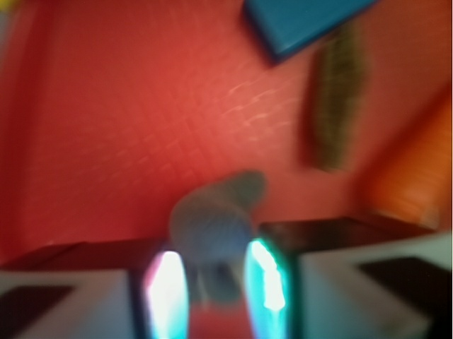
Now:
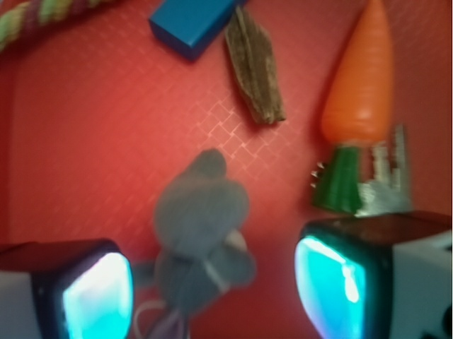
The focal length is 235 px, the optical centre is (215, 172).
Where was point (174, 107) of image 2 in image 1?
[235, 110]
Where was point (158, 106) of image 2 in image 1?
[218, 103]
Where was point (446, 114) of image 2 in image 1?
out of view
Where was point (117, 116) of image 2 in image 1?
[171, 97]
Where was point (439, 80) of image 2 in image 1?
out of view
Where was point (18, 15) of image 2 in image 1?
out of view
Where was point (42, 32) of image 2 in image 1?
out of view
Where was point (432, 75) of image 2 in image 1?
out of view
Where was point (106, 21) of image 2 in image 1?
out of view
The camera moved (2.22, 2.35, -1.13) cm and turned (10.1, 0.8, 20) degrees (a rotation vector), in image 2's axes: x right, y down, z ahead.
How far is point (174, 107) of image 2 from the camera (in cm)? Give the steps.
In image 1: (235, 110)
Lens distortion: small
Corrected for the turn = (235, 110) rotated by (-10.1, -0.8, -20) degrees = (217, 150)
Disparity in x = 217 - 174 = 43 px
Pixels from centre = 217 - 215 = 2 px
Depth = (focal length · move right - pixels from centre · move ahead) / disparity = (235 · 2.22 - 2 · (-1.13)) / 43 = (521.7 - (-2.26)) / 43 = 523.96 / 43 = 12.2 cm
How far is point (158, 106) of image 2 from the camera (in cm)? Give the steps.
In image 1: (218, 103)
Lens distortion: small
Corrected for the turn = (218, 103) rotated by (-10.1, -0.8, -20) degrees = (199, 149)
Disparity in y = 149 - 106 = 43 px
Pixels from centre = 149 - 172 = -23 px
Depth = (focal length · move down - pixels from centre · move ahead) / disparity = (235 · 2.35 - (-23) · (-1.13)) / 43 = (552.25 - 25.99) / 43 = 526.26 / 43 = 12.2 cm
